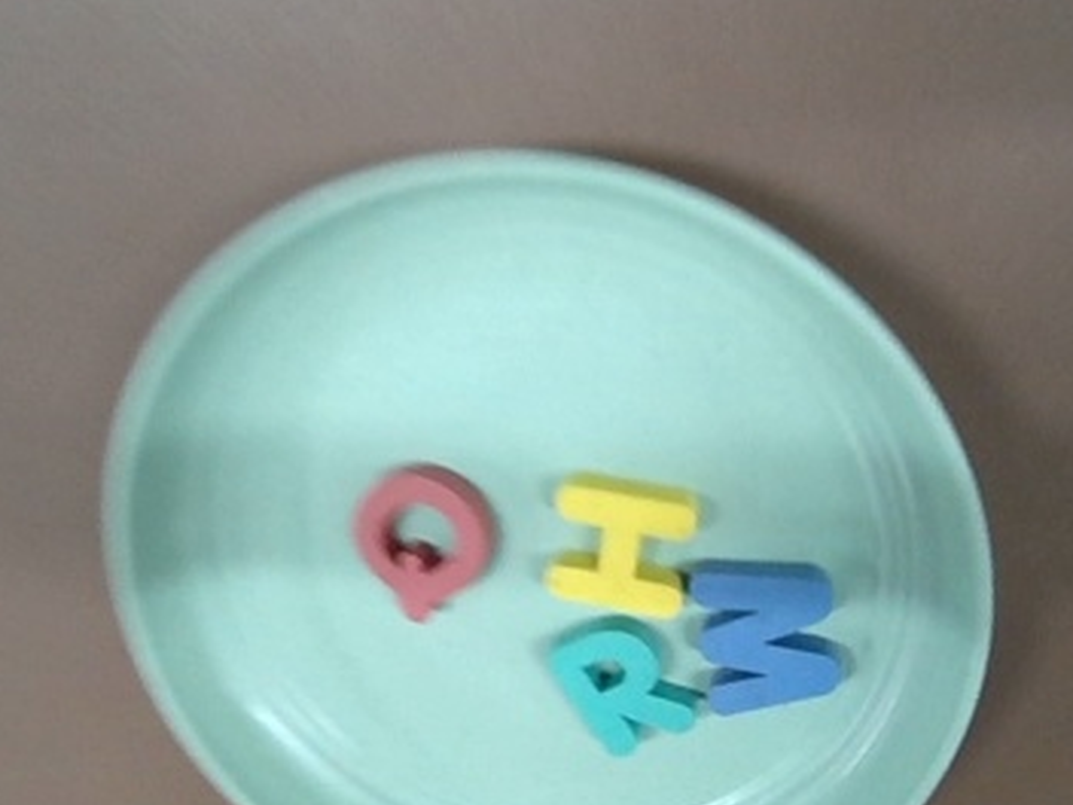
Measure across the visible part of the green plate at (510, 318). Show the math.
Real size ≈ 19.8 cm
Edge pixels: (144, 350), (953, 755)
Size in pixels = sqrt((953 - 144)^2 + (755 - 350)^2) = 905 px
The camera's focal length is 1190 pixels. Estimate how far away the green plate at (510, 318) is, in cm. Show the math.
Depth = focal length * real size / size in pixels = 1190 * 19.8 / 905 = 26.0 cm
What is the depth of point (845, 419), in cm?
24.9
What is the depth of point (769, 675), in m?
0.277
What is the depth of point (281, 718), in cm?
31.1
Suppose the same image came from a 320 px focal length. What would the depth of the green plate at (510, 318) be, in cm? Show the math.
Depth = focal length * real size / size in pixels = 320 * 19.8 / 905 = 7.0 cm
